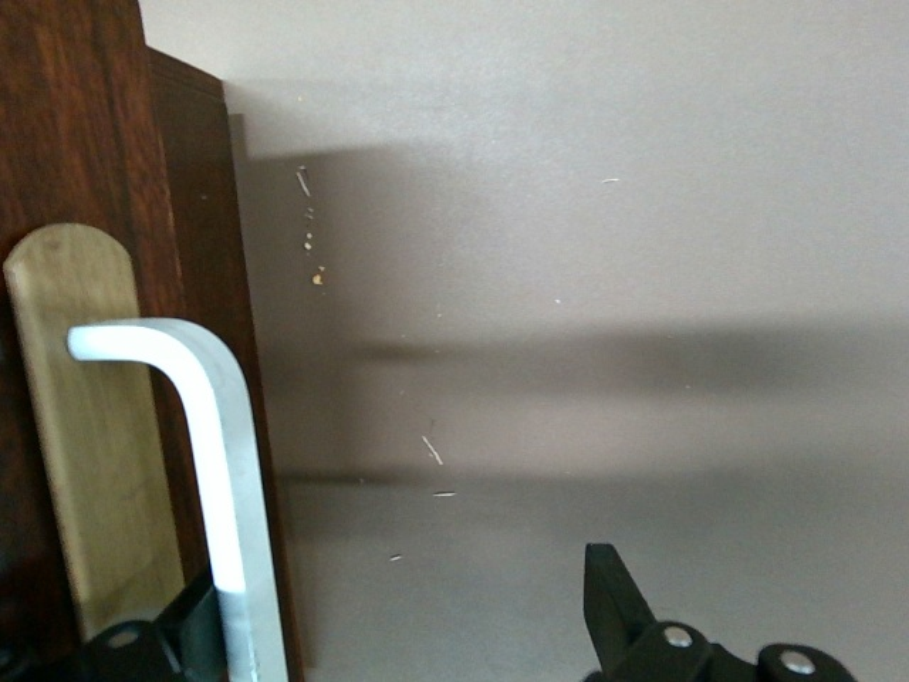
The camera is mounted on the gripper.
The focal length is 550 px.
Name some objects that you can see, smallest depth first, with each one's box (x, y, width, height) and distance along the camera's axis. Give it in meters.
1. white metal handle: [68, 318, 220, 364]; 0.113 m
2. dark brown wooden cabinet: [0, 0, 303, 681]; 0.145 m

